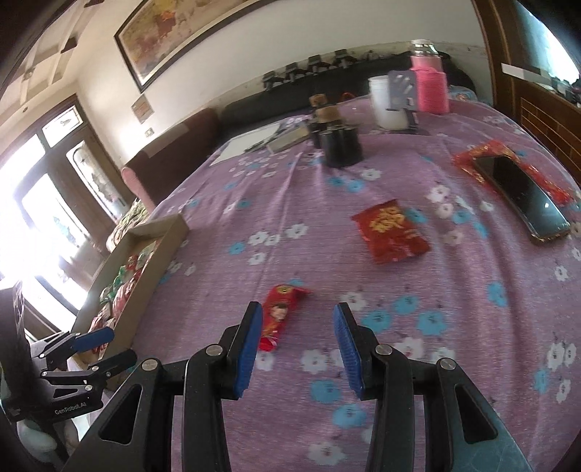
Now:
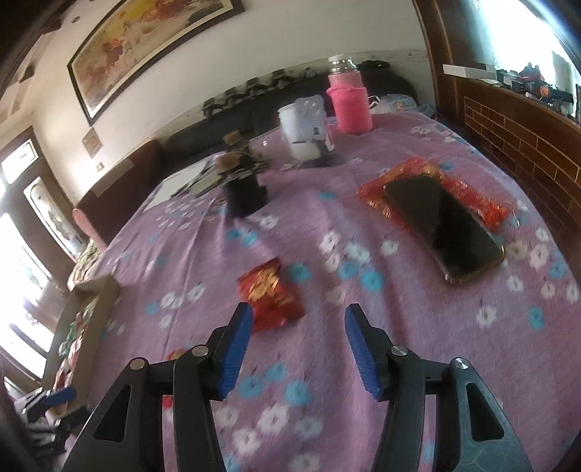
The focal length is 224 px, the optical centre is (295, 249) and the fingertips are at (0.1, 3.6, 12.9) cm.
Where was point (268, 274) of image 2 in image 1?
[392, 211]
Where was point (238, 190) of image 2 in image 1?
[338, 141]
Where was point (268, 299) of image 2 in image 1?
[397, 232]
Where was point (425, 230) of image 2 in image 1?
[513, 197]
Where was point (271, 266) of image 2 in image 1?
[392, 206]
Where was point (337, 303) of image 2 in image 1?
[454, 243]
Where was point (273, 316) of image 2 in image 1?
[402, 248]
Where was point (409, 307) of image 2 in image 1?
[510, 254]
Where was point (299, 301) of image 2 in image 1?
[424, 237]
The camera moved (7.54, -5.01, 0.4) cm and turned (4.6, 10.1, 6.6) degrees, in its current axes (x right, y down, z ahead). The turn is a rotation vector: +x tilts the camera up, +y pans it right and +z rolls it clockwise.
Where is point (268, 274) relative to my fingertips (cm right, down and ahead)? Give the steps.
Same point in image 1: (392, 211)
Lens distortion: too large to triangulate
Depth ≈ 20.3 cm
Right of the camera = (x - centre x) * depth / focal length = (268 - 295) * 20.3 / 224 = -2.4 cm
Down from the camera = (y - centre y) * depth / focal length = (274 - 249) * 20.3 / 224 = 2.3 cm
Offset = (right, down, depth) - fingertips = (-2.4, 2.3, 20.3) - (0.1, 3.6, 12.9) = (-2.5, -1.3, 7.4) cm
Between the fingers? no
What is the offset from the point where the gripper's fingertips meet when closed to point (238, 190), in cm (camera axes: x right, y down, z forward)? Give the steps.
Same point in image 1: (338, 141)
Lens distortion: too large to triangulate
Depth ≈ 29.6 cm
Right of the camera ≈ -8.0 cm
Down from the camera ≈ -8.2 cm
Offset = (right, down, depth) - fingertips = (-8.0, -8.2, 29.6) - (0.1, 3.6, 12.9) = (-8.1, -11.8, 16.7) cm
Between the fingers? no
